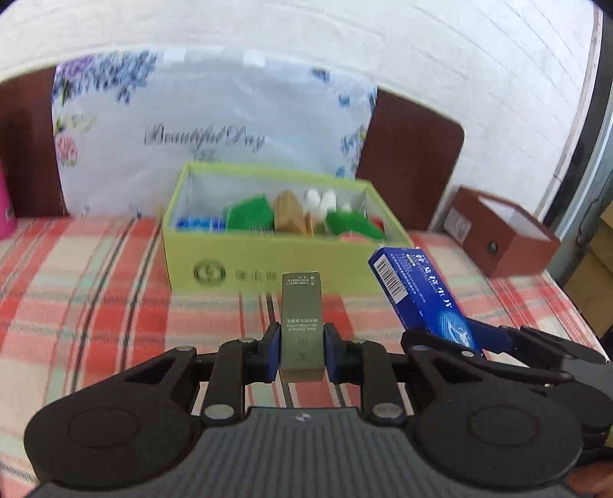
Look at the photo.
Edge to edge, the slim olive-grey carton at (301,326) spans 2.1 centimetres.
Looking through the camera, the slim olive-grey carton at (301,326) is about 13.9 centimetres away.
